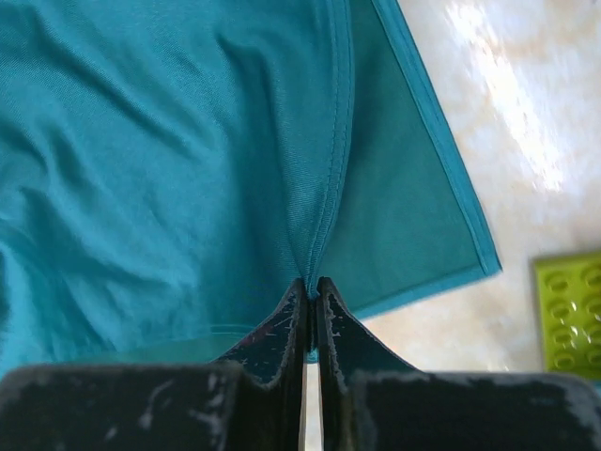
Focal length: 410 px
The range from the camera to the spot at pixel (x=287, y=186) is 0.190 meters.
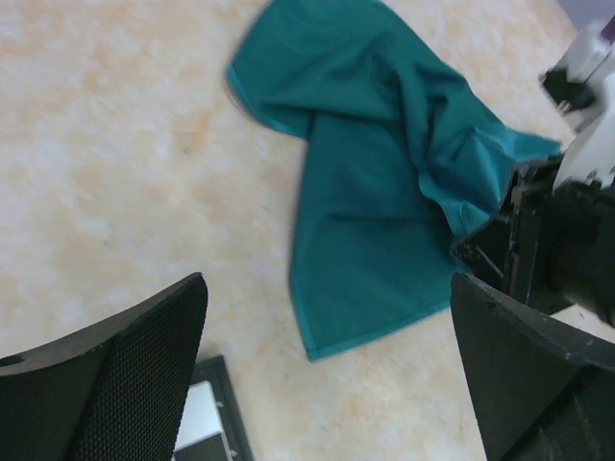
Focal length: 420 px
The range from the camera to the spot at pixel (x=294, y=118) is 0.393 meters.
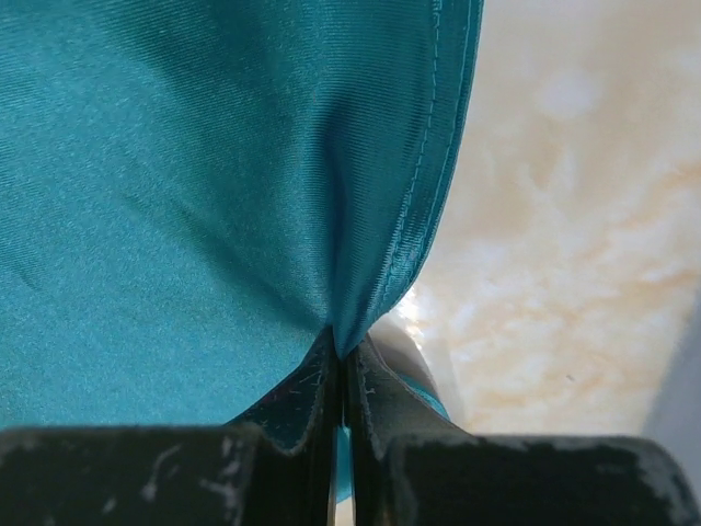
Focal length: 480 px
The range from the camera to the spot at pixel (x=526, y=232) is 0.150 meters.
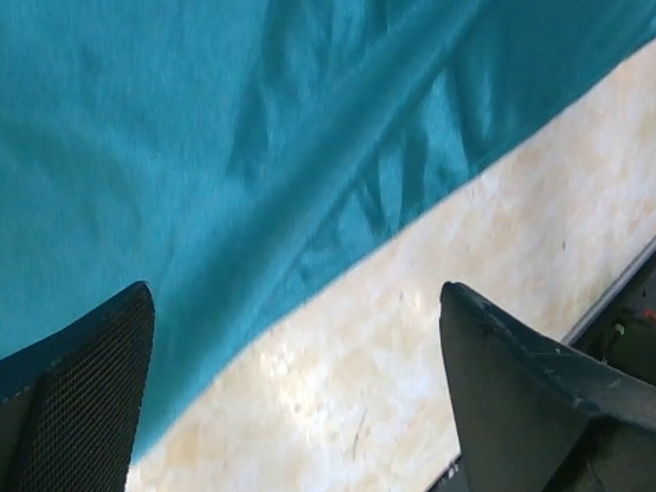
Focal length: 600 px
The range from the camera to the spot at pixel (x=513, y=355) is 0.101 meters.
